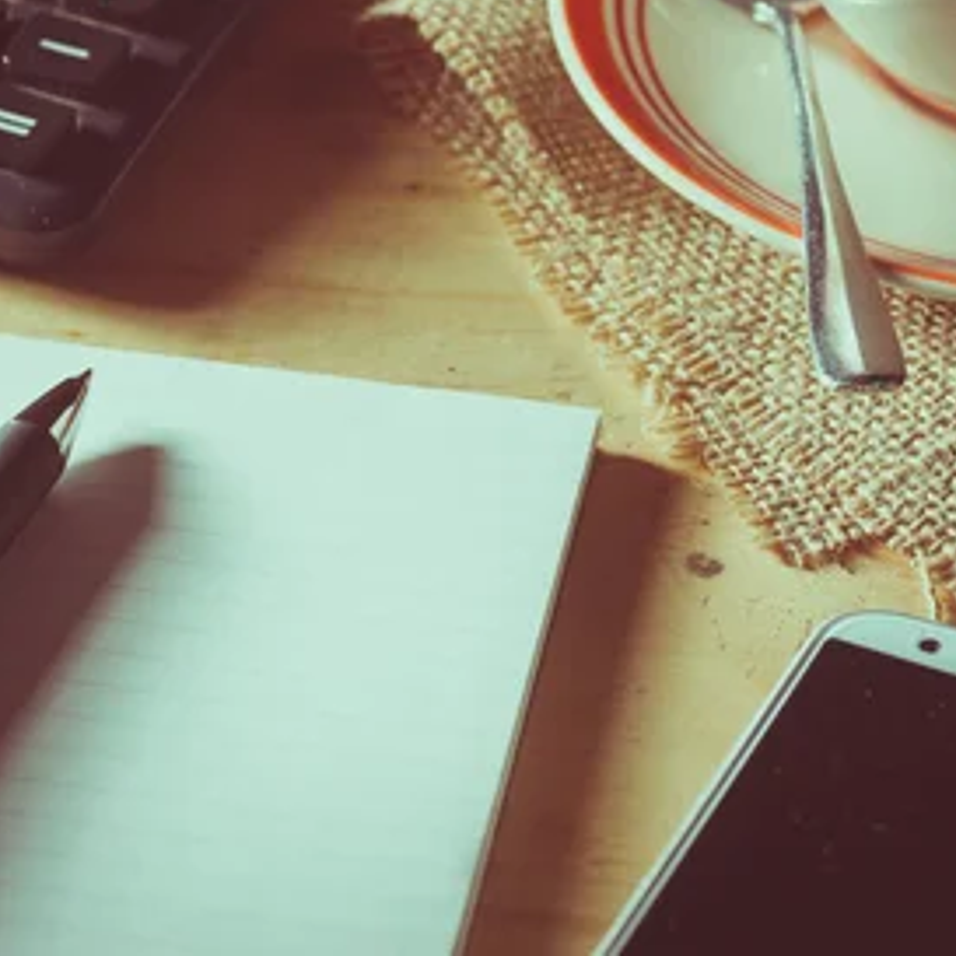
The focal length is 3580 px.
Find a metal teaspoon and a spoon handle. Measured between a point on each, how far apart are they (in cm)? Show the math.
Metal teaspoon: at (779, 5), depth ≈ 56.4 cm
Spoon handle: at (835, 246), depth ≈ 51.4 cm
Gap across the image ≈ 3.8 cm
Depth gap = 56.4 − 51.4 = 5.0 cm
Distance = √(gap across the image² + depth gap²) = √(3.8² + 5.0²) = 6.3 cm
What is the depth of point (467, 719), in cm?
47.9
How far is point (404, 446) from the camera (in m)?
0.51
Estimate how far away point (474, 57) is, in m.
0.56
